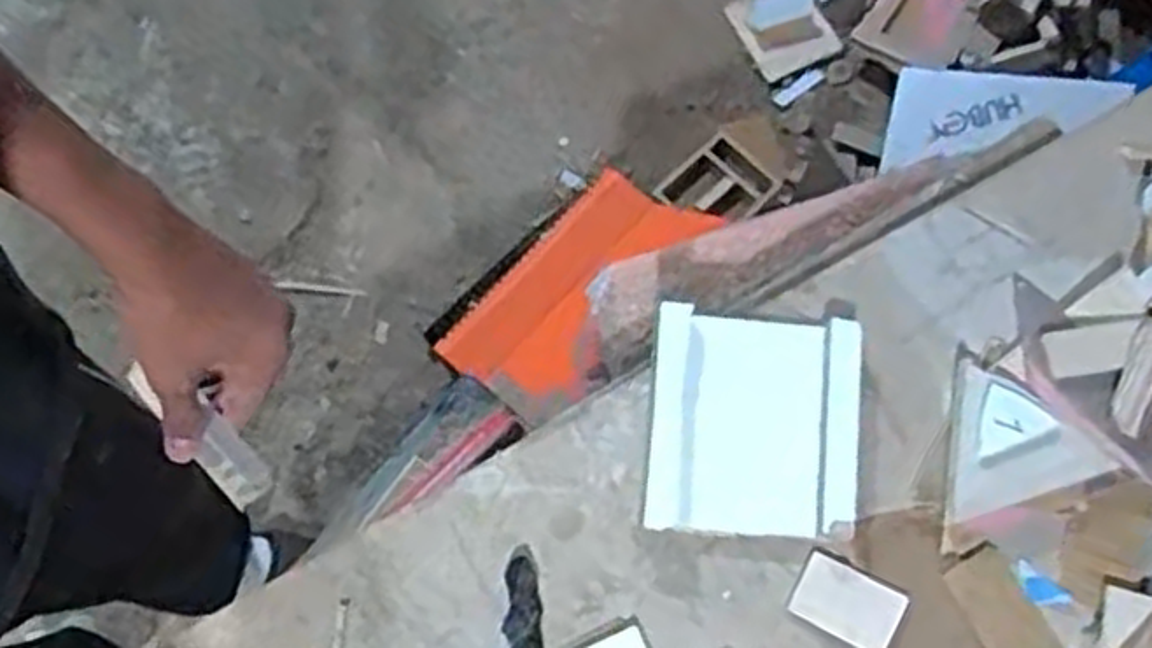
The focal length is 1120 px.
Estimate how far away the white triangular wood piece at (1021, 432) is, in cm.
72.5
